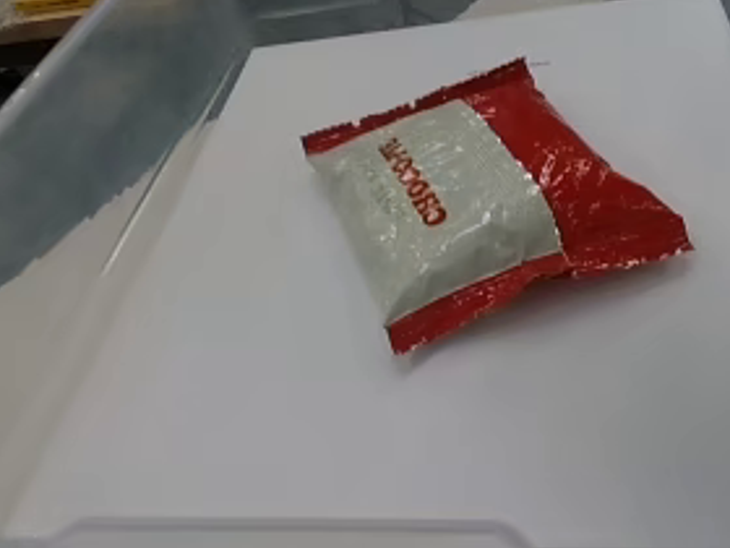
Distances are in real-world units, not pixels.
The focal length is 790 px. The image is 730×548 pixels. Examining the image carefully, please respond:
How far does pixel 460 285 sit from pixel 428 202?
3.1cm

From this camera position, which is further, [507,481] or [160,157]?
[160,157]

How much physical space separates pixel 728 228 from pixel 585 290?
2.03 inches

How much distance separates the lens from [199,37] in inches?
16.04

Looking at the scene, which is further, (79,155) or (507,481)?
(79,155)

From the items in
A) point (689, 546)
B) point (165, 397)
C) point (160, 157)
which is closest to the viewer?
point (689, 546)

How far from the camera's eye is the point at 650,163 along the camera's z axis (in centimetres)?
28.5

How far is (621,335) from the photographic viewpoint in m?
0.23

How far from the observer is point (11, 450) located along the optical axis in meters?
0.26

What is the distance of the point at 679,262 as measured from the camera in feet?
0.81

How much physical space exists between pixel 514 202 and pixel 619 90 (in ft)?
0.38

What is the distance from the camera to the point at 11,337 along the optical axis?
0.906 ft

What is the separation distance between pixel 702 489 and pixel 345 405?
0.10 m

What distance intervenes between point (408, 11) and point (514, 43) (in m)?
0.09

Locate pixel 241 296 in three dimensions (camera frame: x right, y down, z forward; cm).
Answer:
(-4.4, 0.8, 28.0)

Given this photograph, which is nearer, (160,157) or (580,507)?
(580,507)

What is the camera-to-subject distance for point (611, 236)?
239 millimetres

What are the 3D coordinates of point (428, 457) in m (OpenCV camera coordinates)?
(0.017, 0.050, 0.215)

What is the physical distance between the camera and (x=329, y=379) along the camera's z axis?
9.56 inches

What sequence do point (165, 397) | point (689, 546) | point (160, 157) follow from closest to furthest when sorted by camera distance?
point (689, 546)
point (165, 397)
point (160, 157)

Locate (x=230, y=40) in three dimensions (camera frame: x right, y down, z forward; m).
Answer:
(-0.074, -0.129, 0.440)

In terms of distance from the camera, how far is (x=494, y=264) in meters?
0.24

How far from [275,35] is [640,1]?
0.20 m
